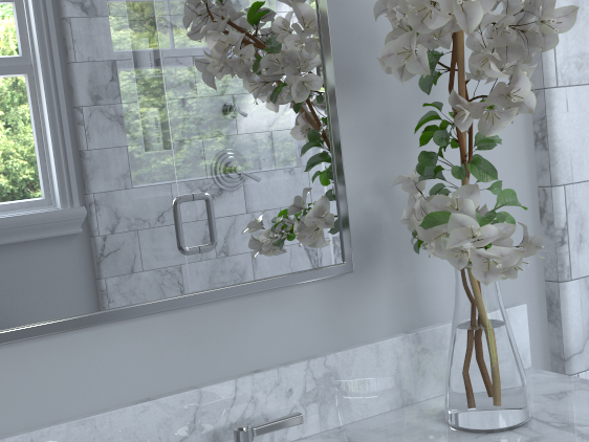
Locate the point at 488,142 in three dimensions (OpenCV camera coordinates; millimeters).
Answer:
(255, -102, 1222)

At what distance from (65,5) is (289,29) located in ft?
1.03

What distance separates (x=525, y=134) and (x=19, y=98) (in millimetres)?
848

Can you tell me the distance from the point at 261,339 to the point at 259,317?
31 millimetres

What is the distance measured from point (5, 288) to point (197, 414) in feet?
1.01

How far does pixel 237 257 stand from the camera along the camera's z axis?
1244mm

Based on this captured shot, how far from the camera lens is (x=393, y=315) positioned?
142 centimetres

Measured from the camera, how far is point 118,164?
45.5 inches

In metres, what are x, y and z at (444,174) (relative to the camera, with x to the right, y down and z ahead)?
(0.24, -0.07, 1.47)

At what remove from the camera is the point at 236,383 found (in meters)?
1.25

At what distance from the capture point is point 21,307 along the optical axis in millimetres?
1093

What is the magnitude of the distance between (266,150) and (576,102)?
11.6 feet

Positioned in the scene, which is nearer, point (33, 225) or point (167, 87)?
point (33, 225)

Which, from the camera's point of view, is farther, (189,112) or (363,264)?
(363,264)

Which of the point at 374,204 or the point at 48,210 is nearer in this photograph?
the point at 48,210

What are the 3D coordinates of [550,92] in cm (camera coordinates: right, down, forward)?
(42, -21, 153)

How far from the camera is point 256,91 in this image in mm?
1255

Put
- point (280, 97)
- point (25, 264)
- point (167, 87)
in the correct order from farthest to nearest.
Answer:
point (280, 97)
point (167, 87)
point (25, 264)

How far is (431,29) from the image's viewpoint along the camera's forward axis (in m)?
1.09

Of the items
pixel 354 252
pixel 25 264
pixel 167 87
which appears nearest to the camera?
pixel 25 264

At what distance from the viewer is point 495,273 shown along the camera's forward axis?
1106 millimetres

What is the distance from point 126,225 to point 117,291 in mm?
83

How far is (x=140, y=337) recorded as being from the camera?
1201mm
